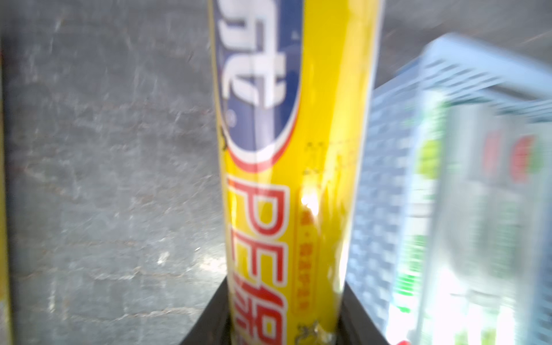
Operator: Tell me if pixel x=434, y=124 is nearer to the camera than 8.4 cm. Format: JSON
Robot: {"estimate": false}
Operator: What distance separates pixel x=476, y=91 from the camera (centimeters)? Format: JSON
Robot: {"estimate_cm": 19.2}
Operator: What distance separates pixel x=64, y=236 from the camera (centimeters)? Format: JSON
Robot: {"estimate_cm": 17.7}
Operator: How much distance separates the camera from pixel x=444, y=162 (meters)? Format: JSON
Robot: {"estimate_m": 0.197}
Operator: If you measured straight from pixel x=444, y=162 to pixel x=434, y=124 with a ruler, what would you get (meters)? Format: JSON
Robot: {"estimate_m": 0.038}
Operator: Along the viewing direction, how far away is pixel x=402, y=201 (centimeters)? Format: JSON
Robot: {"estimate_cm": 14.8}
